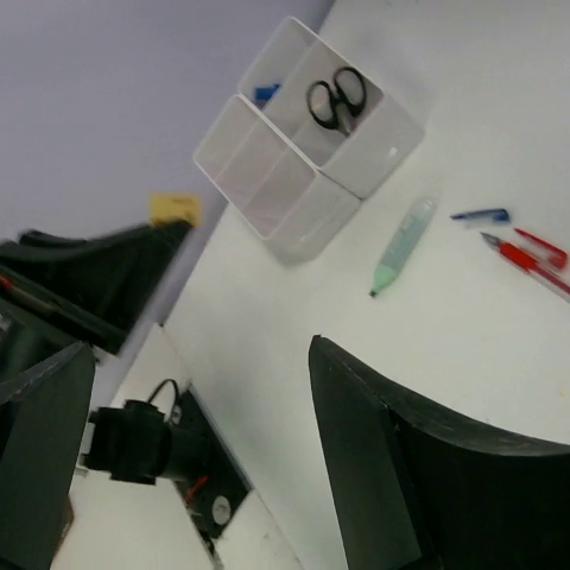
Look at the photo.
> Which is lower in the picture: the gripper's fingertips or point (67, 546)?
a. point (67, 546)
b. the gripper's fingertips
a
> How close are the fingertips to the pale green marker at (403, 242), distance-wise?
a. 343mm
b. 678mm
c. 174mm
a
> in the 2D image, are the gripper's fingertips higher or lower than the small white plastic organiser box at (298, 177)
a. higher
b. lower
b
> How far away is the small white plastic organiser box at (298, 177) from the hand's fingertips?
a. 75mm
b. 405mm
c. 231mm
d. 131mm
b
